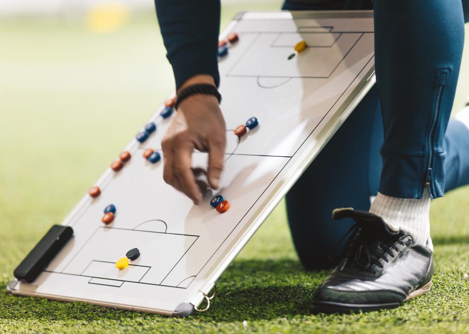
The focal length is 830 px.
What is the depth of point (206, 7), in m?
1.458
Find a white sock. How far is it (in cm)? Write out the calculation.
Pixel: (406, 215)
Endpoints: (374, 199), (429, 228)
Apparent span = √((429 - 374)² + (228 - 199)²) = 62 px
Physical span ≈ 9.9 cm
Depth = focal length · physical span / apparent span = 830 · 9.9 / 62 = 132.5 cm
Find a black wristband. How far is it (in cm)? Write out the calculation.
Pixel: (197, 91)
Endpoints: (176, 97), (218, 89)
Apparent span = √((218 - 176)² + (97 - 89)²) = 43 px
Physical span ≈ 7.1 cm
Depth = focal length · physical span / apparent span = 830 · 7.1 / 43 = 137.0 cm
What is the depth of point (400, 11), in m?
1.262
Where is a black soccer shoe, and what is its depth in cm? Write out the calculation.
Pixel: (374, 268)
Endpoints: (311, 308), (420, 244)
Apparent span = √((420 - 311)² + (308 - 244)²) = 126 px
Physical span ≈ 19.8 cm
Depth = focal length · physical span / apparent span = 830 · 19.8 / 126 = 130.4 cm
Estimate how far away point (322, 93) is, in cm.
148.5
